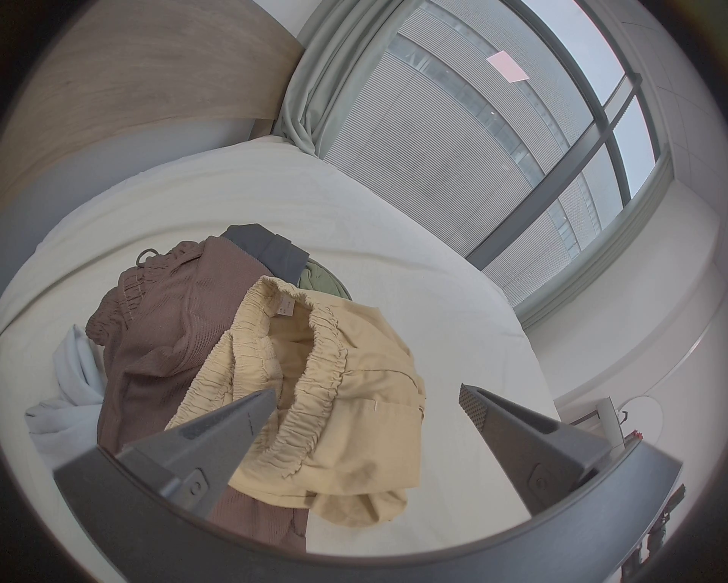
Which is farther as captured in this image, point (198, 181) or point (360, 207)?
point (360, 207)

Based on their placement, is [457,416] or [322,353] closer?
[322,353]

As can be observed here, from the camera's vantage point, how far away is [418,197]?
1.176 meters

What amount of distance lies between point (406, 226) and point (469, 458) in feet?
2.970

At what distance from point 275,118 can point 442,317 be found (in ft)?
3.719

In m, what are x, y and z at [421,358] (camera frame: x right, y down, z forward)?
(0.119, 0.137, 0.385)

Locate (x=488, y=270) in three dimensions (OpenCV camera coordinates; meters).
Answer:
(0.982, -0.174, 1.392)

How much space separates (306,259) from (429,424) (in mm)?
354

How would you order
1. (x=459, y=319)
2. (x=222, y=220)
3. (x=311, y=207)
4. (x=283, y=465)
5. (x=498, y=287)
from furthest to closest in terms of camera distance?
(x=498, y=287)
(x=459, y=319)
(x=311, y=207)
(x=222, y=220)
(x=283, y=465)

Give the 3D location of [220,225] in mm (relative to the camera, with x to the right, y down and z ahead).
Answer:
(-256, -119, 292)

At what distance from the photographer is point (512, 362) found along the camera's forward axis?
2.178 ft

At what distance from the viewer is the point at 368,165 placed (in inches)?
40.90

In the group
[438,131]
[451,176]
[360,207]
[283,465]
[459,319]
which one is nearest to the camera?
[283,465]

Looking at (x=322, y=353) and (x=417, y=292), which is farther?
(x=417, y=292)

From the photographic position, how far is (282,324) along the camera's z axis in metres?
0.219

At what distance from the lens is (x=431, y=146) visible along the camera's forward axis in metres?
0.945

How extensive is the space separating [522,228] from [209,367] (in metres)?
1.675

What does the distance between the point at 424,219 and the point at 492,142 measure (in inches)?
26.55

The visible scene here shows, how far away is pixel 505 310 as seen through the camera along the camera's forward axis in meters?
1.093

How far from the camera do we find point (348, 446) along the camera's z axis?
0.363 feet

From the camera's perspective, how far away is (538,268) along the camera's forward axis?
1.351 metres

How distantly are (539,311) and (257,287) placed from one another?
2.201 meters

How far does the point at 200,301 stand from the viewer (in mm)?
158
